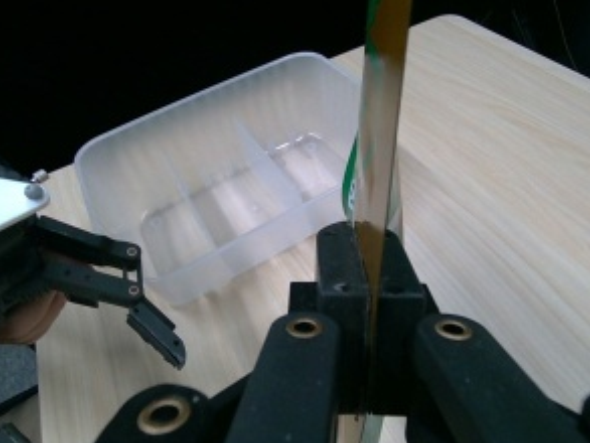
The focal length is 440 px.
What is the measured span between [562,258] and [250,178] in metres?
0.288

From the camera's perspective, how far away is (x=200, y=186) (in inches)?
17.59

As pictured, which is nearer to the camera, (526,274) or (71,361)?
(526,274)

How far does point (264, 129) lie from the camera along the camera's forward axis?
446 mm

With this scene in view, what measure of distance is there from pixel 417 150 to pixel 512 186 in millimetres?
97

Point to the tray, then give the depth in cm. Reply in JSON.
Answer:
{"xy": [228, 196], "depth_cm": 43.8}

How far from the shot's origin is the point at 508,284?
32.1cm

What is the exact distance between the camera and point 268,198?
427 millimetres

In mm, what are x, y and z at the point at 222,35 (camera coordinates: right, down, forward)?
(-165, -427, 1008)

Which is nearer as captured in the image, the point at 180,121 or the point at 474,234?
the point at 474,234

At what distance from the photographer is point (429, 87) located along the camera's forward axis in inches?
19.83

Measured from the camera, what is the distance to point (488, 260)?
1.110 ft

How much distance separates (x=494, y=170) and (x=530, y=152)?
0.043 m

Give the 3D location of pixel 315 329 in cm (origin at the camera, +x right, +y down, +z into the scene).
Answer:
(0.3, 1.7, 7.1)

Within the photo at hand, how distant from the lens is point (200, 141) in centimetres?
42.1

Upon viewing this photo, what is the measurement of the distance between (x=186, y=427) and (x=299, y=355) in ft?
0.060

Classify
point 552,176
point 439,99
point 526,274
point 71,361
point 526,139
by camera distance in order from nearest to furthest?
point 526,274 → point 71,361 → point 552,176 → point 526,139 → point 439,99

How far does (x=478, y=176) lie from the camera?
399mm
